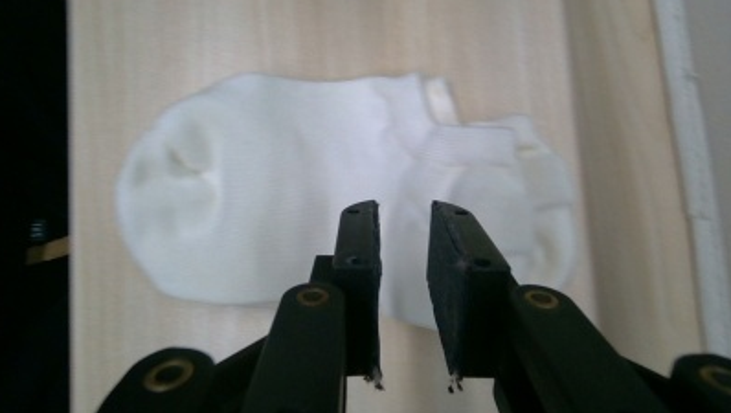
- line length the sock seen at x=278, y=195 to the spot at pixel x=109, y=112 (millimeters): 79
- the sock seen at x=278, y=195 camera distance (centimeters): 15.8
